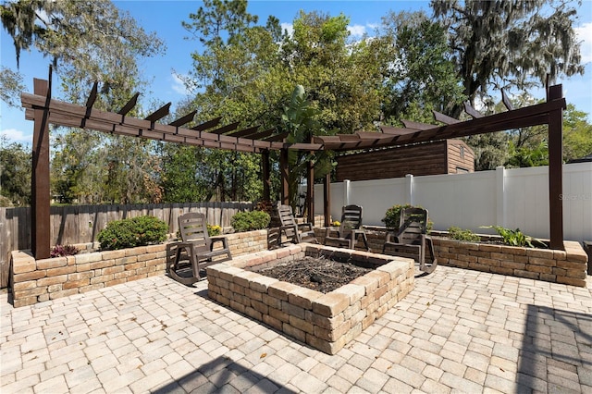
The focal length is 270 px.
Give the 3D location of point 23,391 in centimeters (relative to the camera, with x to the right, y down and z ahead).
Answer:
(-209, 149, 210)

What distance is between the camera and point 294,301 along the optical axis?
9.23 feet

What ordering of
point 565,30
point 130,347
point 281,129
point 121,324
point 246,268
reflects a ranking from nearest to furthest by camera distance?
point 130,347
point 121,324
point 246,268
point 281,129
point 565,30

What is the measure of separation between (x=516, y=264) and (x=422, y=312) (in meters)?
2.66

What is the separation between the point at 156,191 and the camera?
391 inches

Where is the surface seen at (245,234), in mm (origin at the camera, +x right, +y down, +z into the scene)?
(-1227, 912, 6660)

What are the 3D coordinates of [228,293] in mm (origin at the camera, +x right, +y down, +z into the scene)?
(-908, 1291, 3652)

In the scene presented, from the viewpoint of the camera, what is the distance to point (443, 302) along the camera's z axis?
144 inches

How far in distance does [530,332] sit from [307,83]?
10.3m

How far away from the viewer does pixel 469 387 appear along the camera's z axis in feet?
6.76

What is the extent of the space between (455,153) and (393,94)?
684 cm

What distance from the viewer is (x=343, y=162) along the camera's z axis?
1159cm

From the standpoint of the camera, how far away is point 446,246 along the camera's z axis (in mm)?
5578

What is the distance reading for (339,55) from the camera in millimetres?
12164

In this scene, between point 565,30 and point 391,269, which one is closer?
point 391,269

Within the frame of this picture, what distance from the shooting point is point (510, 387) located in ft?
6.74

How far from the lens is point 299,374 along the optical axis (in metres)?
2.25

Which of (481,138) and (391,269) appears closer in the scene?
(391,269)

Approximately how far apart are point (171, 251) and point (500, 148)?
17.3 m

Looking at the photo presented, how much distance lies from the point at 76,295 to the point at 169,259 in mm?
1470

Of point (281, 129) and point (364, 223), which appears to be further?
point (281, 129)

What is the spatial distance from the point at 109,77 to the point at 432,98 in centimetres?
1419

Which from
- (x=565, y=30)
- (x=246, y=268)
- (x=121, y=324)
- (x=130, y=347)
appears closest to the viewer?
(x=130, y=347)
